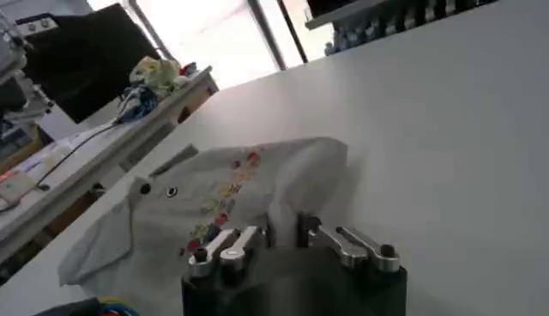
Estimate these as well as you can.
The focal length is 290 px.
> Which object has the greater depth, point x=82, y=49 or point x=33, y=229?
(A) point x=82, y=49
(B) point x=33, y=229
(A) point x=82, y=49
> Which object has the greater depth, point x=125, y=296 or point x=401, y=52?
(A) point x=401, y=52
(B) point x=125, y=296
(A) point x=401, y=52
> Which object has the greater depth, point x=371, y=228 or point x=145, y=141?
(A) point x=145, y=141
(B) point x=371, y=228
(A) point x=145, y=141
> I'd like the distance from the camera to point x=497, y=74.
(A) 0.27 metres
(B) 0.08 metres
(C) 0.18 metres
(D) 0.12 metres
(A) 0.27 metres
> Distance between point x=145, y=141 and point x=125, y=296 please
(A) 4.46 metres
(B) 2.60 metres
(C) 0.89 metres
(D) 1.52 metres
(C) 0.89 metres
